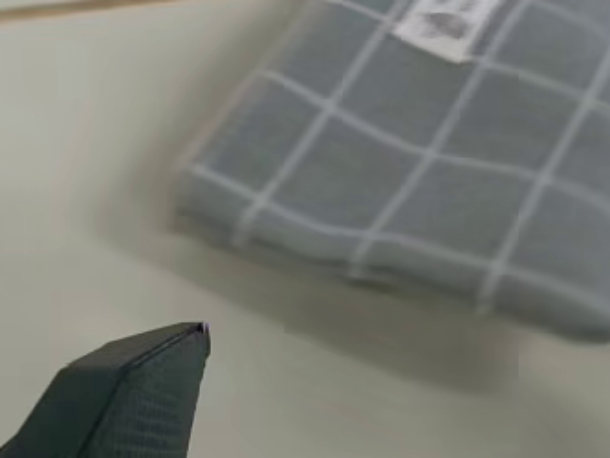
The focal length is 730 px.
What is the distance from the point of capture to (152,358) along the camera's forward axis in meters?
0.083

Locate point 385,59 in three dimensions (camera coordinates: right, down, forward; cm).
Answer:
(2.3, -4.8, 20.7)

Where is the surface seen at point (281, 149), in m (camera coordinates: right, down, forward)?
(-0.006, -0.020, 0.186)

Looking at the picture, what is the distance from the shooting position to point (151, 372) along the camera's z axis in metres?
0.081

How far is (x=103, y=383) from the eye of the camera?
0.240ft

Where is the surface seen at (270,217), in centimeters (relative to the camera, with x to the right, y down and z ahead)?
(-0.8, -0.3, 17.2)

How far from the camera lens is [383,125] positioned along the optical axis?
7.53 inches

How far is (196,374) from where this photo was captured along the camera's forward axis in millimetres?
103

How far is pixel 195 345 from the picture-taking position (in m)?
0.102

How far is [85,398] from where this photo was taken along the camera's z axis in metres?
0.071

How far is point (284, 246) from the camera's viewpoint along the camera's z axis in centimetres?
17.0

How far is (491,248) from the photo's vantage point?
16.2 cm

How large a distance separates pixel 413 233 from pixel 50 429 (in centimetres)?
11.2

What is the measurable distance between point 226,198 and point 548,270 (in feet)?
0.256
